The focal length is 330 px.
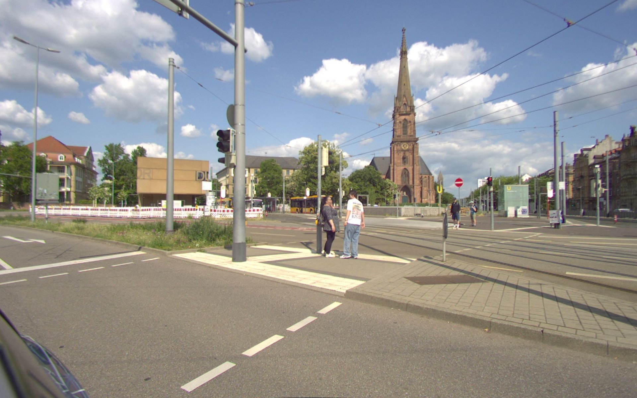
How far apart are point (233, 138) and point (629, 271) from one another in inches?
365

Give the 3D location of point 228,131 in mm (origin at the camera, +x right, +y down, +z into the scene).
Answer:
(-2030, -1542, 7881)

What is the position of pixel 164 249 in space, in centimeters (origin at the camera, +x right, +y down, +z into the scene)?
(-428, 144, 951)

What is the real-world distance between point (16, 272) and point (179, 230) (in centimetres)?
621

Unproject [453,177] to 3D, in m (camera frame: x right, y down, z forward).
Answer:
(9.24, -1.32, 21.90)

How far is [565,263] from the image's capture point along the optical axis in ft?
26.4

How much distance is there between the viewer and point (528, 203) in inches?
1682

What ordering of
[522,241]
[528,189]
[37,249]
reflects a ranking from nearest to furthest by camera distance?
[37,249], [522,241], [528,189]

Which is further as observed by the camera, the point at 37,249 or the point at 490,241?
the point at 490,241

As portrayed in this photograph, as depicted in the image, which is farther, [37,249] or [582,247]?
[582,247]

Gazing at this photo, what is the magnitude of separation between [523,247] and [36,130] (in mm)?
29265

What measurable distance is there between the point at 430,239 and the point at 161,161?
40528 millimetres

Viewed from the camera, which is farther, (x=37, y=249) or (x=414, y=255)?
(x=37, y=249)

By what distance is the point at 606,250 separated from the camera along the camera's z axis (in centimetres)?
1073

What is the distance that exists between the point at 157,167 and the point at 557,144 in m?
43.6

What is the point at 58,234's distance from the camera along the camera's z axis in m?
15.2

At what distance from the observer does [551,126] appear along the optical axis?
73.5ft

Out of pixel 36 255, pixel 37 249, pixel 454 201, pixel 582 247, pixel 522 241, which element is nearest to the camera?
pixel 36 255

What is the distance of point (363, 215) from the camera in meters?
9.09

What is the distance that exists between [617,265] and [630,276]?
55.4 inches

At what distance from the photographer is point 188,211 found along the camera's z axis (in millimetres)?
30986

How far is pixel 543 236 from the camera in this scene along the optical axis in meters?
15.4

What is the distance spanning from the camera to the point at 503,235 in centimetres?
1623
